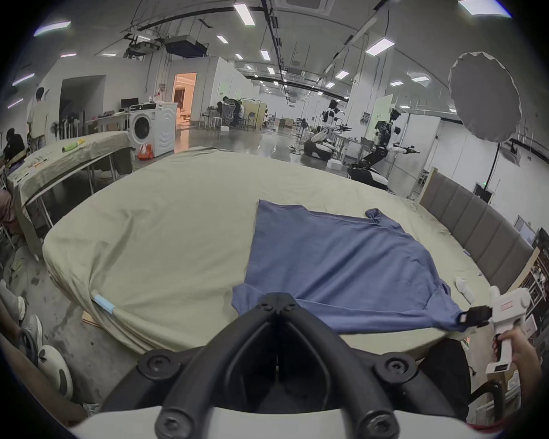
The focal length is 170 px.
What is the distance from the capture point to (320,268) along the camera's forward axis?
0.360 metres

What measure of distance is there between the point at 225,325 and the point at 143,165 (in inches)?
97.56

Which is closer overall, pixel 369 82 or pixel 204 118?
pixel 369 82

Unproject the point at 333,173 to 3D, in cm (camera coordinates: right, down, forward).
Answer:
(116.6, -91.6, 319.1)

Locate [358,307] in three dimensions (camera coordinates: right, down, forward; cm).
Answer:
(16.3, 17.1, 28.2)

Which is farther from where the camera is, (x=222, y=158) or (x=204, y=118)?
(x=204, y=118)

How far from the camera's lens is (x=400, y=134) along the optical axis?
2.773 meters

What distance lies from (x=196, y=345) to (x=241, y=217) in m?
0.346

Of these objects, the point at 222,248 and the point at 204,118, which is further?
the point at 204,118

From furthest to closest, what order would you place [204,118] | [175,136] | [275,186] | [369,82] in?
[204,118] > [369,82] > [175,136] > [275,186]

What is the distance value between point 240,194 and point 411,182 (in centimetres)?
320.0

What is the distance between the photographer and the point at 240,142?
13.192 feet

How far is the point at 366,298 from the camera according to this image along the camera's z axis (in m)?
0.301

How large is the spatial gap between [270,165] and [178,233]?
0.765 meters

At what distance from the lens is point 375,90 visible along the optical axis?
4.273 metres

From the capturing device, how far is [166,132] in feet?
7.041

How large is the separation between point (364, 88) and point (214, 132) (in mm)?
5417

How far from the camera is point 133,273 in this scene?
0.791 ft

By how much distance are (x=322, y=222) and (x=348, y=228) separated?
0.092 m

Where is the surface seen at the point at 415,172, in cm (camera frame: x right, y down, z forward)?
(249.2, -83.9, 230.0)

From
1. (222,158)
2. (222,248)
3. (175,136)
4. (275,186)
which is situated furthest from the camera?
(175,136)

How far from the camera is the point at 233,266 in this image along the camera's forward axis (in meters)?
0.325

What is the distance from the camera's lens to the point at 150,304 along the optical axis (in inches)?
8.17
